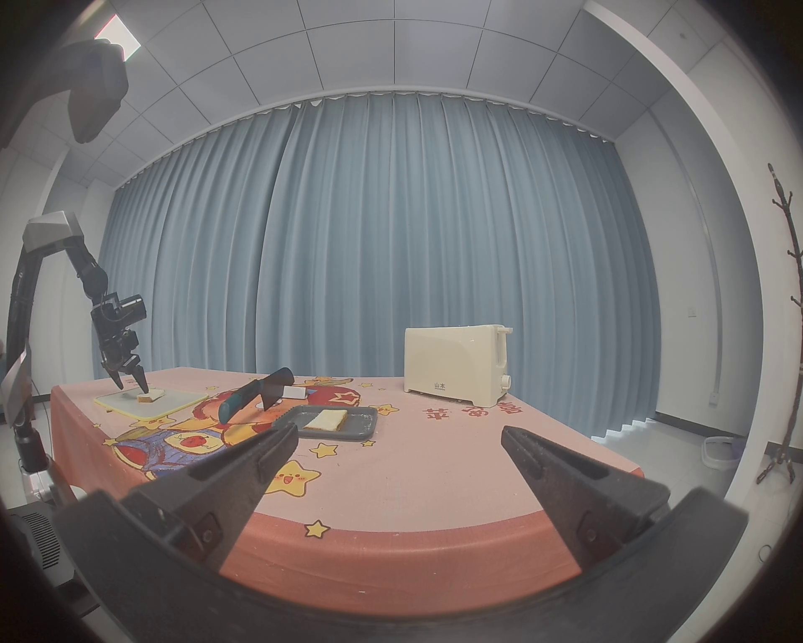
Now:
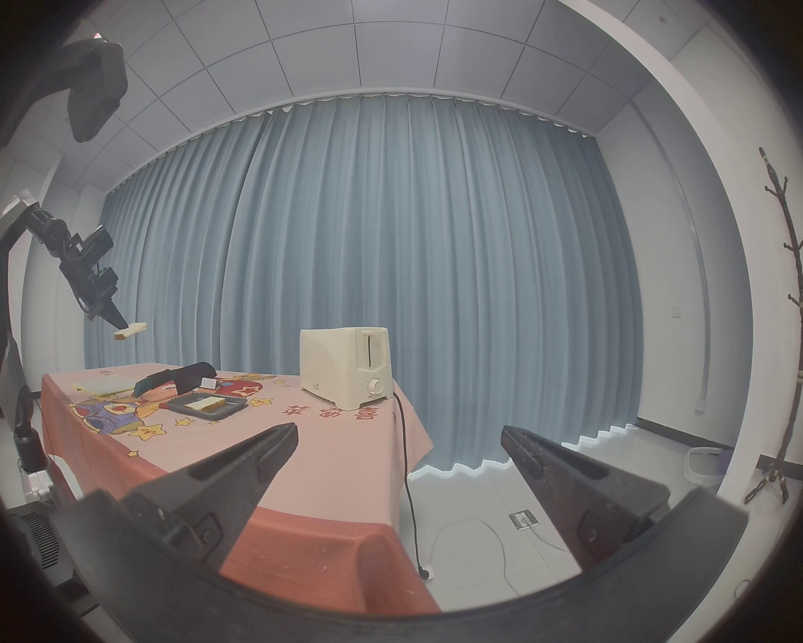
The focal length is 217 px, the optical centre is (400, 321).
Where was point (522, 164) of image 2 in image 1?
[552, 169]
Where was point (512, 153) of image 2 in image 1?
[543, 157]
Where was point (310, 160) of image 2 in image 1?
[348, 156]
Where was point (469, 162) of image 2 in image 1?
[506, 165]
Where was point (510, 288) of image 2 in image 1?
[549, 288]
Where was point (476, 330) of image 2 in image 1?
[520, 328]
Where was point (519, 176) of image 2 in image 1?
[551, 180]
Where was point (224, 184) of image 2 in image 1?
[252, 178]
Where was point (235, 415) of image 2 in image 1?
[379, 430]
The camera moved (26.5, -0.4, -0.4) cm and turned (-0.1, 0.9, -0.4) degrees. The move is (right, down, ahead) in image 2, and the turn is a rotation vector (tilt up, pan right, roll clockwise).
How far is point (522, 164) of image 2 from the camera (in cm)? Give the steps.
In image 1: (552, 169)
Lens distortion: too large to triangulate
Depth: about 129.1 cm
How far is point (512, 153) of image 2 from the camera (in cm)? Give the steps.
In image 1: (543, 157)
Lens distortion: too large to triangulate
Depth: about 129.7 cm
